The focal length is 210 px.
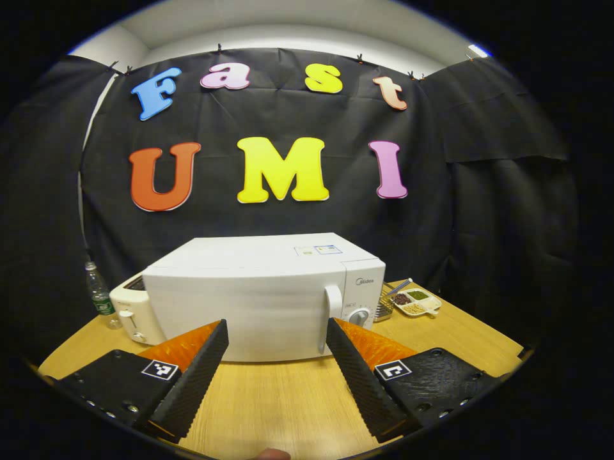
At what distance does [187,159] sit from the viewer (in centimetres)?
60.9

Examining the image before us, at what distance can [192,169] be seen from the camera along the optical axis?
623mm

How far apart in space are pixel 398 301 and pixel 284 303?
0.422 meters

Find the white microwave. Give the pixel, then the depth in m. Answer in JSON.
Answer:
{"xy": [259, 300], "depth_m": 0.274}

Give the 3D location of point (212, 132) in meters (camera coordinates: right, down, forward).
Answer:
(-0.345, -0.424, 0.629)

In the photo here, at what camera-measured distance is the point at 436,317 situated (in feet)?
1.467

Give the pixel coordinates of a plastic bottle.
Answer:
(98, 295)

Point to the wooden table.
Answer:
(285, 396)

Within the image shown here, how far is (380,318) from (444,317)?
209 millimetres

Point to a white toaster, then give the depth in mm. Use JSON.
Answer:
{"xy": [132, 313], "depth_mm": 259}

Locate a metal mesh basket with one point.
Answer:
[384,310]

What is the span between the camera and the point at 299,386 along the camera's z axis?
0.256 m

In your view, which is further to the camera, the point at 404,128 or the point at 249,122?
the point at 404,128

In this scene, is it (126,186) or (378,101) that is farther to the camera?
(378,101)

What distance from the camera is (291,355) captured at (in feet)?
1.021

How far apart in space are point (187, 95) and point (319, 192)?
75.0cm

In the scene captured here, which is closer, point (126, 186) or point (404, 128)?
point (126, 186)

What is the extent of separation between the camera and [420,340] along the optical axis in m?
0.367

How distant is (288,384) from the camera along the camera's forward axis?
260mm

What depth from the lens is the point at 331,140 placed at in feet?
2.447

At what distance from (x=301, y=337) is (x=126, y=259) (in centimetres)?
76.2

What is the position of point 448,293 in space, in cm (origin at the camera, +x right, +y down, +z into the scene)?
(76.1, 36.9, 84.3)
